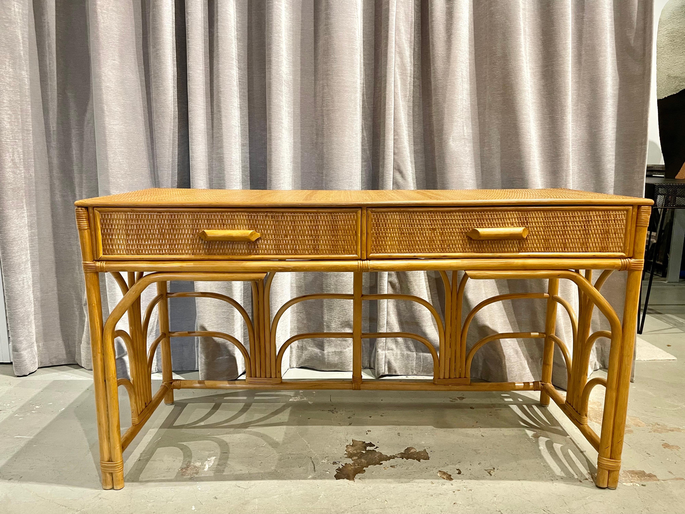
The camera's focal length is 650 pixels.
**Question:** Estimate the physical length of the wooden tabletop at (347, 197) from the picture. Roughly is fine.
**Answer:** 135 cm.

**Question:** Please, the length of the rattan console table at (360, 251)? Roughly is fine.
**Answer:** 128 cm.

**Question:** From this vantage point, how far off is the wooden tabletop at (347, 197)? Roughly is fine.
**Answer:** 158 cm.

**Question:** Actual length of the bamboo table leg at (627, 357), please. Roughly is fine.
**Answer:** 66 cm.

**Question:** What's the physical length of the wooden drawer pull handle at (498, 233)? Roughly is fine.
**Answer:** 14 cm.

